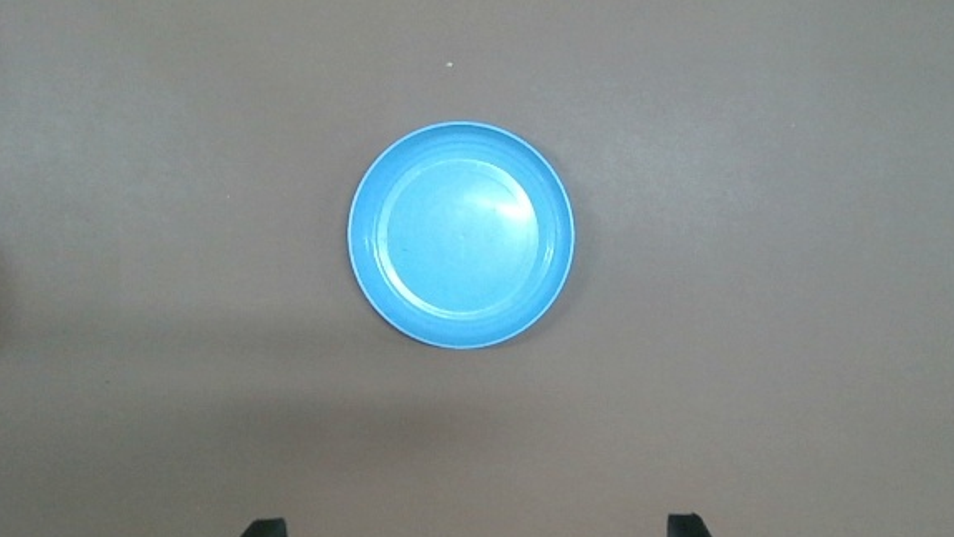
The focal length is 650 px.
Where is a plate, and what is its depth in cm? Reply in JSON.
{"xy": [459, 228], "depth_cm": 57.6}
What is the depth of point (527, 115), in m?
0.575
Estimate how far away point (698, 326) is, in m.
0.595
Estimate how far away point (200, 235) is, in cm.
58.1
